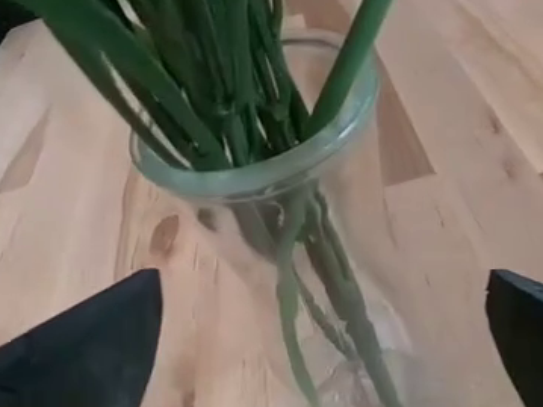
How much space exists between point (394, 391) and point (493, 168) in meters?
0.125

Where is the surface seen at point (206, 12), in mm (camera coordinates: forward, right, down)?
(90, -12, -35)

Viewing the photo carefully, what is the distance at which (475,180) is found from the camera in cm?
24.2

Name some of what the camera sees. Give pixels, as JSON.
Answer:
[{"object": "glass vase", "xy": [277, 233]}]

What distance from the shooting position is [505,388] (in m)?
0.174

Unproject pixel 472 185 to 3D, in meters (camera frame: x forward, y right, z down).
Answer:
(0.241, 0.100, -0.009)

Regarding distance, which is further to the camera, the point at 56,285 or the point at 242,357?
the point at 56,285

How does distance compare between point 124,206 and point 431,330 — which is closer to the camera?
point 431,330

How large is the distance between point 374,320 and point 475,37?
22.1 centimetres

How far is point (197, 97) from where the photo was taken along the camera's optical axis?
9.9cm

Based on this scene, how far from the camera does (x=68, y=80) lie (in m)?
0.472

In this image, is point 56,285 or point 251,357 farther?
point 56,285

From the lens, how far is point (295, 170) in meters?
0.107

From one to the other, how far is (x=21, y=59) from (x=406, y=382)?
535mm

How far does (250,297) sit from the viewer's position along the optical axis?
23.6 centimetres

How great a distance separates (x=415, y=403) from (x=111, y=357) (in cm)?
13.5

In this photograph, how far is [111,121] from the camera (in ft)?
1.289

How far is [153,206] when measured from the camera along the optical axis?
1.002 feet
